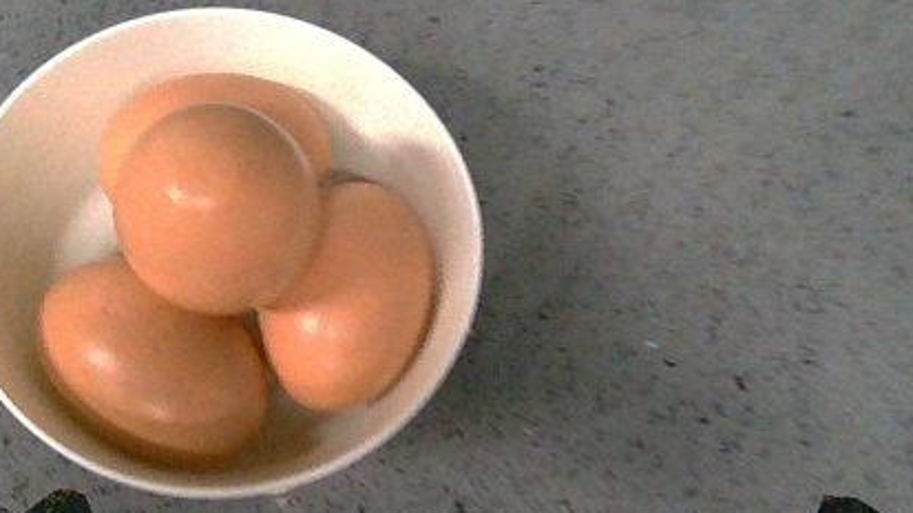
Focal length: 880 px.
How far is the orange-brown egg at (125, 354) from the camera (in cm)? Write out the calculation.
Actual size ~ 5.6 cm
Edge pixels: (40, 312), (261, 423)
Size in the image = sqrt((261 - 40)**2 + (423 - 312)**2) = 247 px
Distance = focal length * actual size / size in the image = 880 * 5.6 / 247 = 20.0 cm
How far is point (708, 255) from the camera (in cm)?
26.0
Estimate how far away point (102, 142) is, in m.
0.22
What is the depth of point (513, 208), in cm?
25.9
